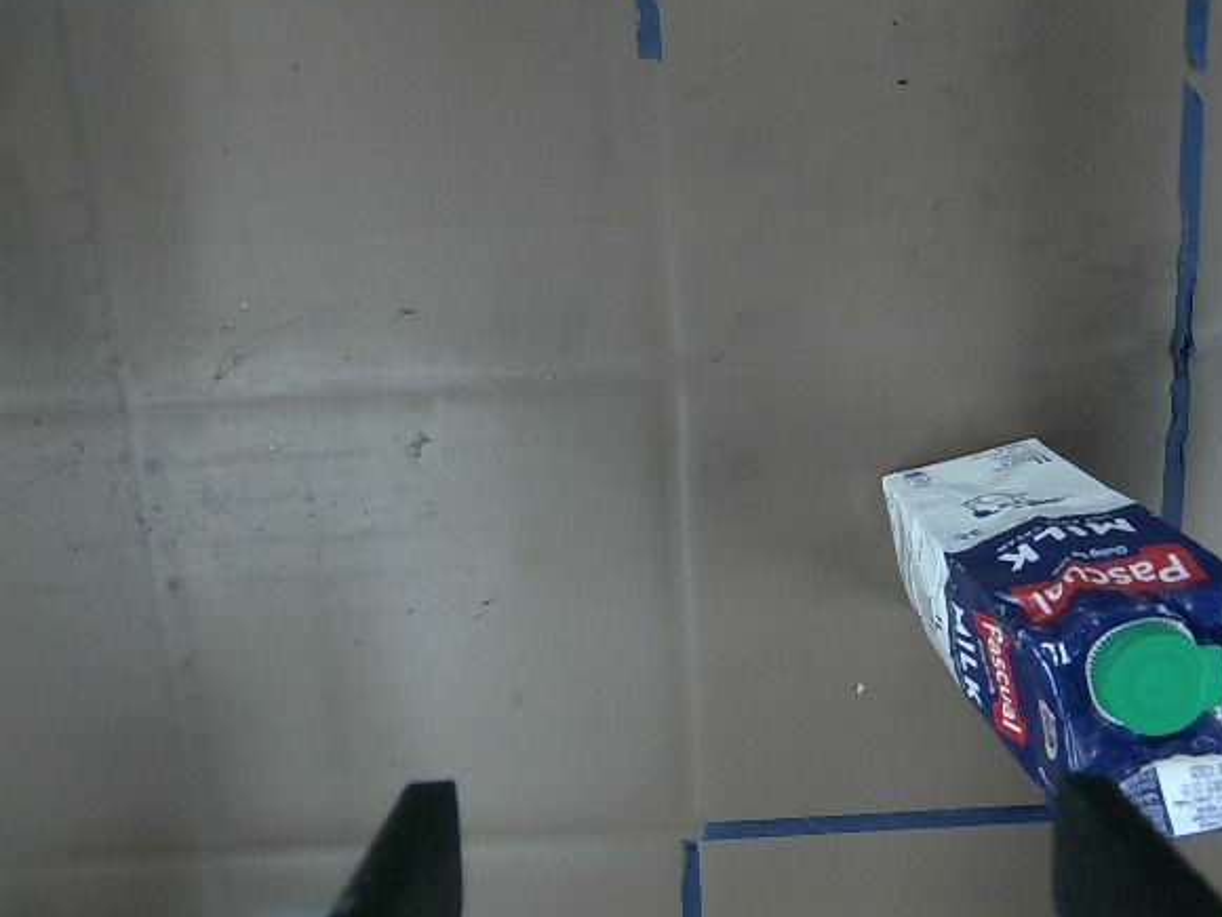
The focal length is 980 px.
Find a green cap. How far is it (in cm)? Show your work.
Location: (1153, 679)
Opposite edges: (1159, 620), (1159, 734)
Span in the image = 734 - 620 = 114 px
Actual span: about 3.3 cm
Distance = focal length * actual span / span in the image = 980 * 3.3 / 114 = 28.4 cm
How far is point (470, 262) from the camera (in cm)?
44.1
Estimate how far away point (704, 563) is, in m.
0.47
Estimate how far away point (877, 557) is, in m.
0.47
